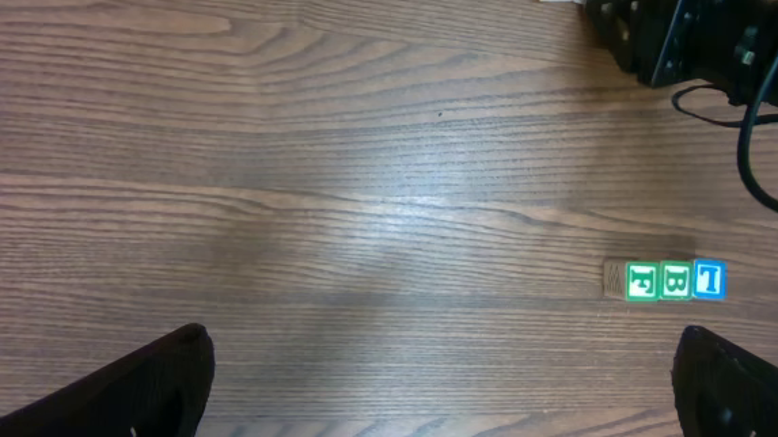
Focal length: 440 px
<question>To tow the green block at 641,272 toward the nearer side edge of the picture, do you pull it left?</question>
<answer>no</answer>
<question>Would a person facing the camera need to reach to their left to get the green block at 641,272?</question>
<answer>yes</answer>
